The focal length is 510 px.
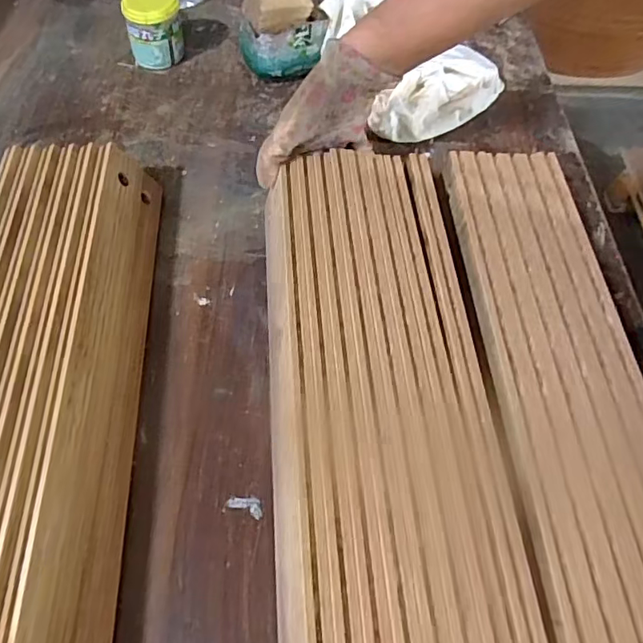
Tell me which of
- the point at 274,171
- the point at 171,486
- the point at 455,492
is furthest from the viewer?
the point at 274,171

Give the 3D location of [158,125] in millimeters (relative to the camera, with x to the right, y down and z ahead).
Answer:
(-184, -221, 529)

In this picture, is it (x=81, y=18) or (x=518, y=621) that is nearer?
(x=518, y=621)

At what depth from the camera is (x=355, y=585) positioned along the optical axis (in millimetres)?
312

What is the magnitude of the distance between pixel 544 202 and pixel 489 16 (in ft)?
0.524

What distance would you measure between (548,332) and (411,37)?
0.232 m

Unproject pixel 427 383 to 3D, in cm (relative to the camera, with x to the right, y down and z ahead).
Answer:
(6.7, 3.8, 36.1)

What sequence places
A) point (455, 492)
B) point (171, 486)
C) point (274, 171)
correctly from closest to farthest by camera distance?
point (455, 492) → point (171, 486) → point (274, 171)

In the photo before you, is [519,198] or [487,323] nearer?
[487,323]

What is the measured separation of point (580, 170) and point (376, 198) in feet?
0.851

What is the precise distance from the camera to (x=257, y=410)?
0.415 metres

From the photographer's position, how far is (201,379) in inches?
16.45

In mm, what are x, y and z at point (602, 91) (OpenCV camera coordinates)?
(879, -739, 1669)

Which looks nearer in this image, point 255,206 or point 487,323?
point 487,323

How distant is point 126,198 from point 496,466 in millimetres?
351

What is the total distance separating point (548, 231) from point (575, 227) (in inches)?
0.91

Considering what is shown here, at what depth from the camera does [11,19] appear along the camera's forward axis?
56.9 cm

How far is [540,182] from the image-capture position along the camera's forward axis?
445mm

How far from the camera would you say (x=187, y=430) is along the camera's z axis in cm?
40.1

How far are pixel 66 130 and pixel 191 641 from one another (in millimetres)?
492

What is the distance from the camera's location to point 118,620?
13.69 inches

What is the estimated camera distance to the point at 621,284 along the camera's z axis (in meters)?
0.496

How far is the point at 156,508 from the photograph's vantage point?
37.7cm
